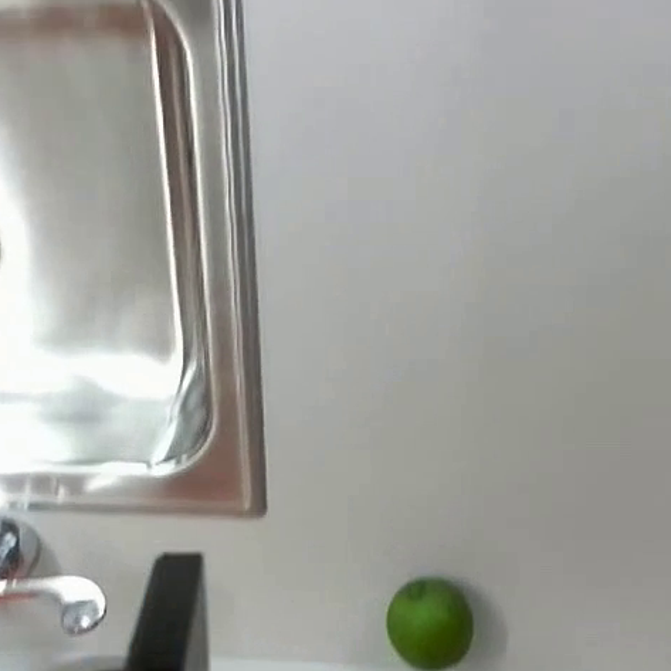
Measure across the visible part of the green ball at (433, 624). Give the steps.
Physical span ≈ 6.2 cm
Opposite edges: (385, 624), (474, 624)
Span in the image = 474 - 385 = 89 px
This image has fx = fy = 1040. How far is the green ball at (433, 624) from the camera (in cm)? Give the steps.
Distance = focal length · physical span / span in the image = 1040 · 6.2 / 89 = 72.4 cm
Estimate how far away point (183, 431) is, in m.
0.721
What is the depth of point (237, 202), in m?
0.600
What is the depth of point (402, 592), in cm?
72.4
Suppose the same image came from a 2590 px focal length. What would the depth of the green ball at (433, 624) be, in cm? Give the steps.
Distance = focal length · physical span / span in the image = 2590 · 6.2 / 89 = 180.4 cm
